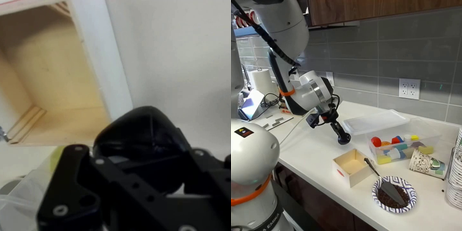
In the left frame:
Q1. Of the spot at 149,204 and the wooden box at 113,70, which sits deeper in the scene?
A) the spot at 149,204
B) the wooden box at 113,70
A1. B)

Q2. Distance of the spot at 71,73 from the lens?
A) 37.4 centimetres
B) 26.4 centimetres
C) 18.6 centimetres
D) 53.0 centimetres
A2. B)

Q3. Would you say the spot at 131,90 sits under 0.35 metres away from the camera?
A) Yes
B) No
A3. A)

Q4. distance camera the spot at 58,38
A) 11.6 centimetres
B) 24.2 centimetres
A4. B)

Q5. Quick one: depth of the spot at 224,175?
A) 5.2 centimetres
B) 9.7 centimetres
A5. B)

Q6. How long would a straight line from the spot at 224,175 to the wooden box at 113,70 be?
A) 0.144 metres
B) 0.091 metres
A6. A)

